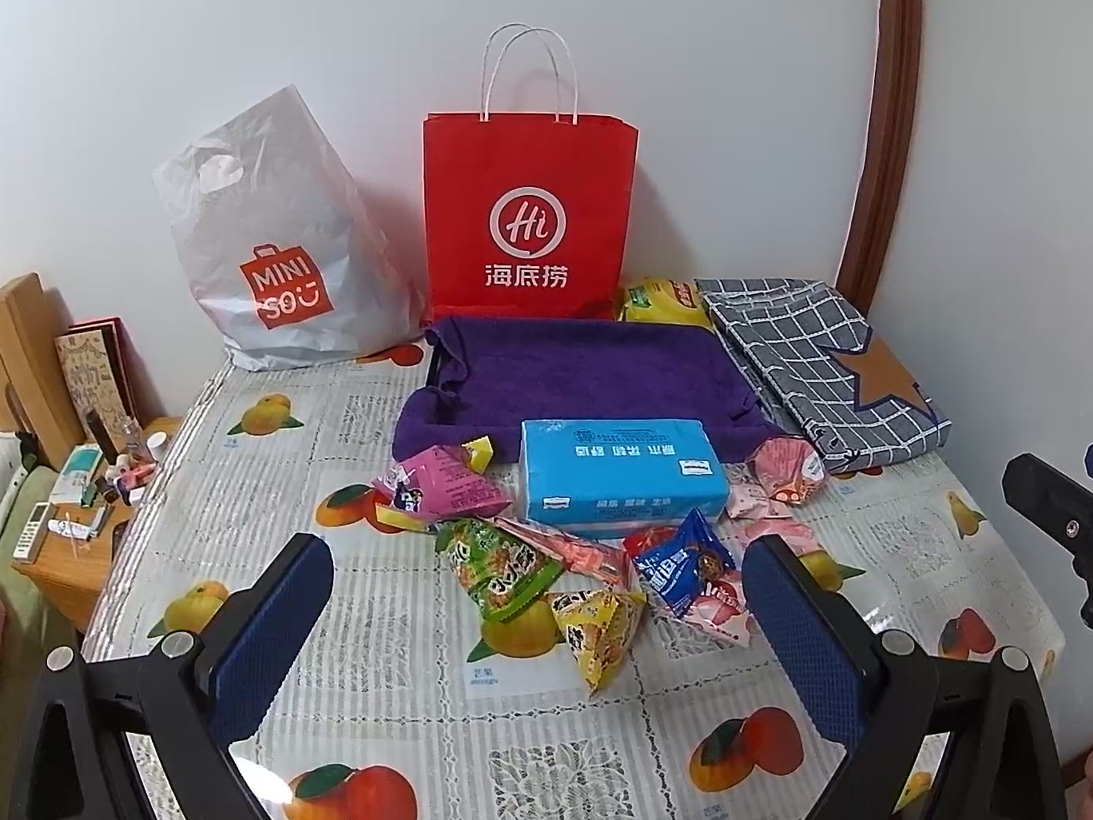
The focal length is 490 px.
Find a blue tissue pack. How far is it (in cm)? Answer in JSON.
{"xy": [598, 479], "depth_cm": 34.7}
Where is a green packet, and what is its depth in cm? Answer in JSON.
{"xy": [500, 573], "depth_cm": 31.0}
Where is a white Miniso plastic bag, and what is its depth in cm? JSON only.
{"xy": [283, 255], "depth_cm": 44.7}
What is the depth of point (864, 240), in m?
0.662
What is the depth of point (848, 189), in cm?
64.8
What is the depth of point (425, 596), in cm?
32.2
